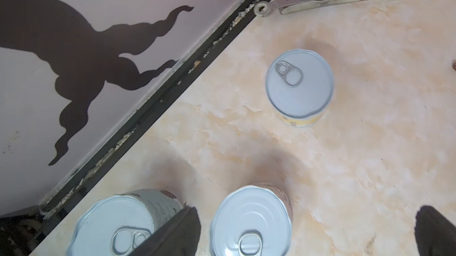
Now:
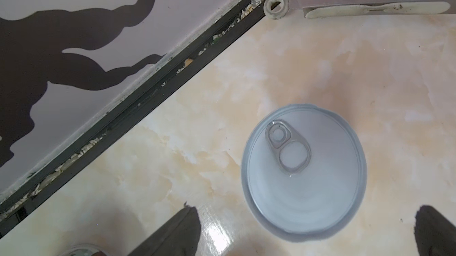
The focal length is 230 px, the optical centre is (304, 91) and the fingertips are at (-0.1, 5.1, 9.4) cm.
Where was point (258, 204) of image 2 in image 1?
[279, 107]
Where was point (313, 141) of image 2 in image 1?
[302, 68]
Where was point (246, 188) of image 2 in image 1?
[270, 100]
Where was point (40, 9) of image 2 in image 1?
[114, 24]
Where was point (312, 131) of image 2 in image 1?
[300, 63]
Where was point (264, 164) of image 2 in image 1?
[278, 85]
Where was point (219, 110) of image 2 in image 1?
[234, 80]
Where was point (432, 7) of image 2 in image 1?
out of view
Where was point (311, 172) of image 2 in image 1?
[304, 84]
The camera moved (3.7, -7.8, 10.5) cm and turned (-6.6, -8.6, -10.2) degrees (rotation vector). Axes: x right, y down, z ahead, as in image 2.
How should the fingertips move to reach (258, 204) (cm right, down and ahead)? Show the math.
Match in image 1: (279, 107)
Lens distortion: small
With the camera's turn undone = (279, 107) rotated by (6.6, 8.6, 10.2) degrees = (313, 79)
Parallax in y = 79 - 204 = -125 px
Pixels from centre = 79 - 91 = -12 px
Depth = (focal length × move down - pixels from centre × move ahead) / parallax = (230 × (-7.8) - (-12) × 10.5) / (-125) = (-1794 - (-126)) / (-125) = -1668 / (-125) = 13.3 cm
Right of the camera ≈ -2.6 cm
Down from the camera ≈ 6.1 cm
From the fingertips = (right, down, depth) - fingertips = (-2.6, 6.1, 13.3) - (-0.1, 5.1, 9.4) = (-2.5, 1.0, 3.9) cm
Between the fingers? no
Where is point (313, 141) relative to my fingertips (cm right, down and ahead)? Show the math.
Match in image 1: (302, 68)
Lens distortion: small
With the camera's turn undone = (302, 68) rotated by (6.6, 8.6, 10.2) degrees = (344, 44)
Parallax in y = 44 - 141 = -97 px
Pixels from centre = 44 - 91 = -47 px
Depth = (focal length × move down - pixels from centre × move ahead) / parallax = (230 × (-7.8) - (-47) × 10.5) / (-97) = (-1794 - (-493.5)) / (-97) = -1300.5 / (-97) = 13.4 cm
Right of the camera ≈ 0.5 cm
Down from the camera ≈ 2.7 cm
From the fingertips = (right, down, depth) - fingertips = (0.5, 2.7, 13.4) - (-0.1, 5.1, 9.4) = (0.6, -2.4, 4.0) cm
Between the fingers? no
